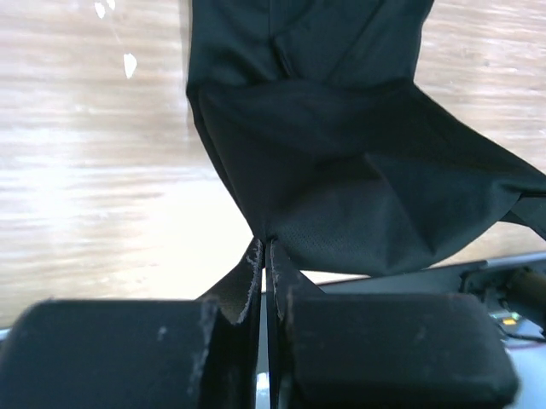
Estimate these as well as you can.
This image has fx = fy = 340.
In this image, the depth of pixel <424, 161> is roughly 21.9 cm.
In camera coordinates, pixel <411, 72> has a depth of 33.5 cm.
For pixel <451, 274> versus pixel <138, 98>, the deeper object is pixel <451, 274>.
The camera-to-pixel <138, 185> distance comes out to 29.3 cm.
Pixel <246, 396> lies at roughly 7.2 cm from the camera.
